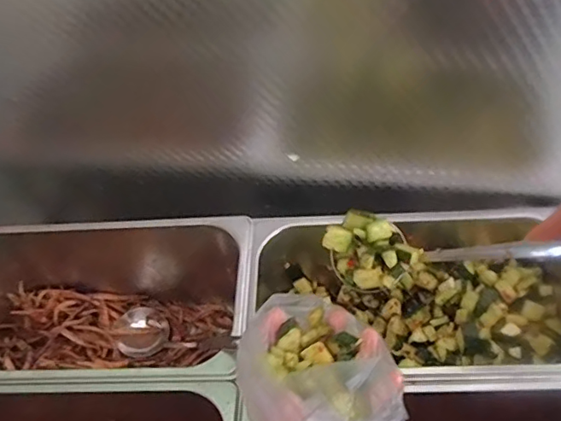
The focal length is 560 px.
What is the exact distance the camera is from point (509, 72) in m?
0.618

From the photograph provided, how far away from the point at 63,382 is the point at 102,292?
18.8cm

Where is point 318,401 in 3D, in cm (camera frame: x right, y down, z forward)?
(2.5, 12.7, 35.5)

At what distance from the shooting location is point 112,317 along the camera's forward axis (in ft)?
2.191

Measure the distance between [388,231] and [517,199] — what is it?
18.5cm

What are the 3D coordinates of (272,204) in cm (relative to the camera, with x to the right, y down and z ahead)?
(-0.7, -0.4, 62.7)

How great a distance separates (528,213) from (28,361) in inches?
22.39

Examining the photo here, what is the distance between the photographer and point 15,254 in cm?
69.3

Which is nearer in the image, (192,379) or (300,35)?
(192,379)

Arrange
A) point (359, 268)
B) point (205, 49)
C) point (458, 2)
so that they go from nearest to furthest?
point (359, 268)
point (458, 2)
point (205, 49)

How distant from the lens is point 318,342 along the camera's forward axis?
0.421 metres

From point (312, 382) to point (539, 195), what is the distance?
0.321m

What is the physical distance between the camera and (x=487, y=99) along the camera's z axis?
621 millimetres

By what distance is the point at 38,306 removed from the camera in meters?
0.662

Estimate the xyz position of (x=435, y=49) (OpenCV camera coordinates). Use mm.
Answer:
(167, -170, 613)

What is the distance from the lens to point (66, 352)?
644 mm

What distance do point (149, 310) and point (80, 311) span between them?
7.9 centimetres

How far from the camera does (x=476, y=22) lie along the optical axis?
1.947 ft

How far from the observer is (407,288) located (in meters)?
0.591

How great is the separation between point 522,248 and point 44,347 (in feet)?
1.745

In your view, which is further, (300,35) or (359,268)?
(300,35)

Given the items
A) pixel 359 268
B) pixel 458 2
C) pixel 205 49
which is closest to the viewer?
pixel 359 268
